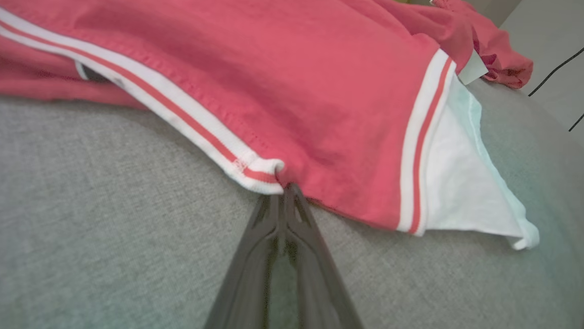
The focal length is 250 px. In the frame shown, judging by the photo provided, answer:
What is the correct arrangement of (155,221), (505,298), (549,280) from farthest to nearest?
(549,280), (505,298), (155,221)

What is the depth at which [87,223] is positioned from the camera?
0.075 m

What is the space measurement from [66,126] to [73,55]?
0.029 metres

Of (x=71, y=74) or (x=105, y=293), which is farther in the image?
(x=71, y=74)

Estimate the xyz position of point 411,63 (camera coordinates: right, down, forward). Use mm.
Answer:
(70, -60, 149)

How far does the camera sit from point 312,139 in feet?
0.363

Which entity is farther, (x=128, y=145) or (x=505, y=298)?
(x=505, y=298)

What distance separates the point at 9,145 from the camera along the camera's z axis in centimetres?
7.9

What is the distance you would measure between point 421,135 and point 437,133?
15mm

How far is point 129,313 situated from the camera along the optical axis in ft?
0.218

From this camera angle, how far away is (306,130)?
110 mm

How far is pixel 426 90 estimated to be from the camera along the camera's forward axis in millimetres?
141

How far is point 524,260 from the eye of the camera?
0.153 metres

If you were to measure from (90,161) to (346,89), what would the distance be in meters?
0.115

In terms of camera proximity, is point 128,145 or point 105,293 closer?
point 105,293

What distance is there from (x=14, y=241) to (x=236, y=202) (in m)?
0.069

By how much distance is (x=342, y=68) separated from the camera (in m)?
0.134

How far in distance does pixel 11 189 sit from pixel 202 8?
11.3cm

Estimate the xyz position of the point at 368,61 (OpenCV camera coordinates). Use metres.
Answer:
(0.043, -0.058, 0.142)

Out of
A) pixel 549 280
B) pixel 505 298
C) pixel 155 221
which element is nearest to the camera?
pixel 155 221

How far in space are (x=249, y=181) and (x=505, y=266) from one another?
0.159m

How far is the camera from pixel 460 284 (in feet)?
0.402

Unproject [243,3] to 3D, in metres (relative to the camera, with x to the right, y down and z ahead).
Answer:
(-0.026, -0.086, 0.131)
